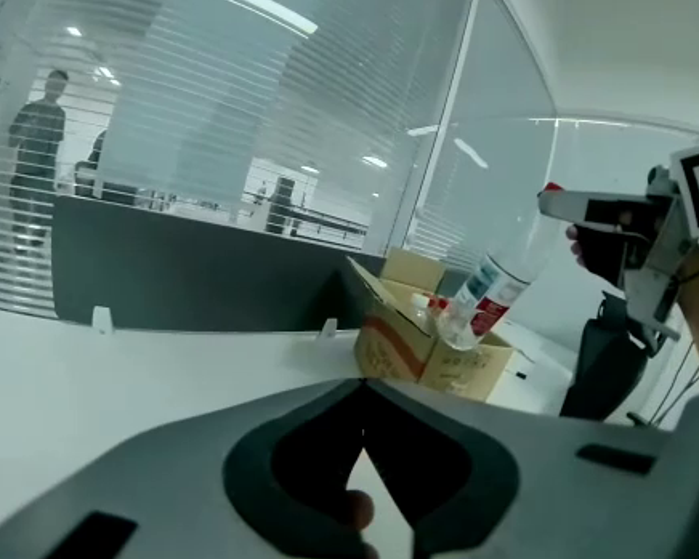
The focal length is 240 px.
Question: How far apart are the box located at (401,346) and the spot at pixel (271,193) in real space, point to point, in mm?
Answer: roughly 442 mm

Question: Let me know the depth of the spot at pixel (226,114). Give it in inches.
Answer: roughly 16.3 in

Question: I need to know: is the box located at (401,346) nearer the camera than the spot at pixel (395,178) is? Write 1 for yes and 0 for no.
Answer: 1

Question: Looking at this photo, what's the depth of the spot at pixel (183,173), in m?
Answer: roughly 0.419 m

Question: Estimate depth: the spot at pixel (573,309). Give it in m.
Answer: roughly 1.233 m

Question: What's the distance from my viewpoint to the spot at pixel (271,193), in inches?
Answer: roughly 21.2 in

